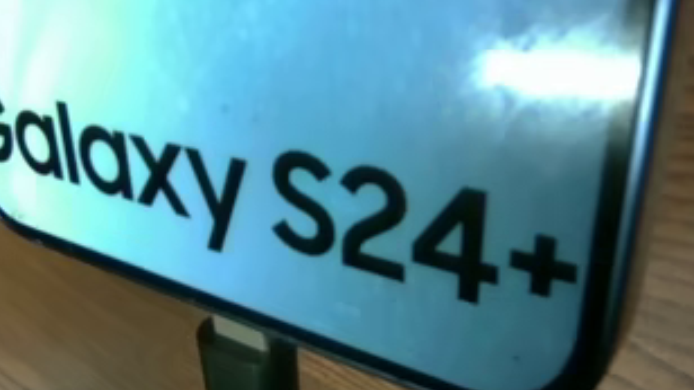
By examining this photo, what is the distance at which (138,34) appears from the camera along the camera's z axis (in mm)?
63

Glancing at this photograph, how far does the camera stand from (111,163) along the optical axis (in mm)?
70

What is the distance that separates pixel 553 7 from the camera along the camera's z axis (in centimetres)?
4.6

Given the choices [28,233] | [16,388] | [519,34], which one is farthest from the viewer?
[16,388]

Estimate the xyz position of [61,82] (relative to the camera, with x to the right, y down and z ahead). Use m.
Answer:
(-0.028, -0.011, 0.070)

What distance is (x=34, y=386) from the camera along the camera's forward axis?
1.503 ft

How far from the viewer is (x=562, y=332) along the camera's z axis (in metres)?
0.05

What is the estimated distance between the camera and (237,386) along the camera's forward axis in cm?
8.4

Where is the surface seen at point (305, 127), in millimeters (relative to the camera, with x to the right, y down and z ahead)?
(-3, -5, 57)

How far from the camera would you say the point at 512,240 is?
0.169 feet

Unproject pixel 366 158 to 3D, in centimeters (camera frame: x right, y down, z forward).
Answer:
(0.1, -0.3, 5.5)

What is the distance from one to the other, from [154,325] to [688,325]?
10.62 inches

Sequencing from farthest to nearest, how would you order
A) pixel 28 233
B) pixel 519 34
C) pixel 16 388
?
1. pixel 16 388
2. pixel 28 233
3. pixel 519 34

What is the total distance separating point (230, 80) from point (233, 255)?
16 mm

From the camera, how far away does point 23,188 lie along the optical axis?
80 mm

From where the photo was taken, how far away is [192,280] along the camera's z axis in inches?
2.75

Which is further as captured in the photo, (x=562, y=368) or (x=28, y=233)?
(x=28, y=233)

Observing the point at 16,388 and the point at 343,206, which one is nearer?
the point at 343,206

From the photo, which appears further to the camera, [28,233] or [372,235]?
[28,233]

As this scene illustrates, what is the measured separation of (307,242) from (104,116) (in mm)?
24

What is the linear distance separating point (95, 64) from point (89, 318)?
404 millimetres
